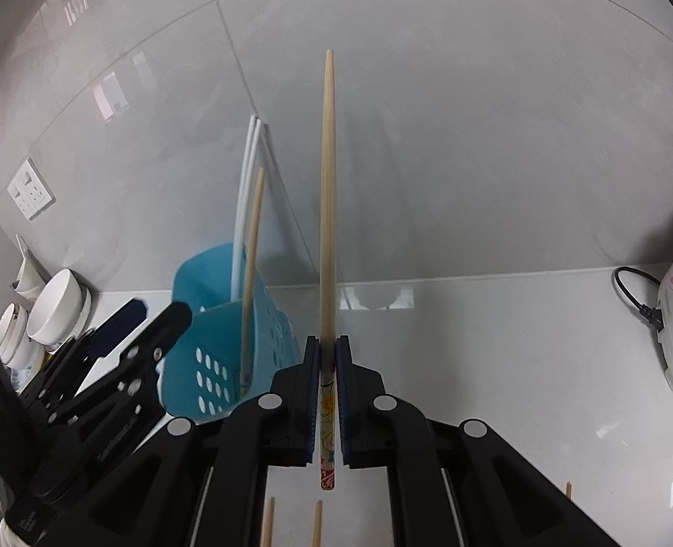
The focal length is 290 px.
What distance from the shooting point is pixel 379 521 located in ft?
0.59

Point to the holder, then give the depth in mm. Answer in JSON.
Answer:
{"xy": [209, 344], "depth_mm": 238}

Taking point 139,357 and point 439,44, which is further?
point 439,44

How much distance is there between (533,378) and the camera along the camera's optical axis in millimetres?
230

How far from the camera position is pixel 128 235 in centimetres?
32.5

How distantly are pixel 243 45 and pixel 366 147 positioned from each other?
0.424ft

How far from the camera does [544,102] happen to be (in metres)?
0.16

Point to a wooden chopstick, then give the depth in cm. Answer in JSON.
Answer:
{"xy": [328, 203], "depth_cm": 12.7}

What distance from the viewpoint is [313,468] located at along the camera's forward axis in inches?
8.83

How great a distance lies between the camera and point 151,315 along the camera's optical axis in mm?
394

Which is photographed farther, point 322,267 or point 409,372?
point 409,372

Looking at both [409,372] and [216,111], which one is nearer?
[216,111]

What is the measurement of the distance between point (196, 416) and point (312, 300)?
200 millimetres

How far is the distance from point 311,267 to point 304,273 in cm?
1.4

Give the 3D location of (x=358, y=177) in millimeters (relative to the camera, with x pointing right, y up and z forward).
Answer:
(19, 83, 241)

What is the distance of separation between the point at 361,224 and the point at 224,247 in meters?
0.13

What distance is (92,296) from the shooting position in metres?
0.47

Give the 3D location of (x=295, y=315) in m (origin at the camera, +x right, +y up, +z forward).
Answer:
(-0.049, -0.050, 0.342)

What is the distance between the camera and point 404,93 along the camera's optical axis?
0.18m
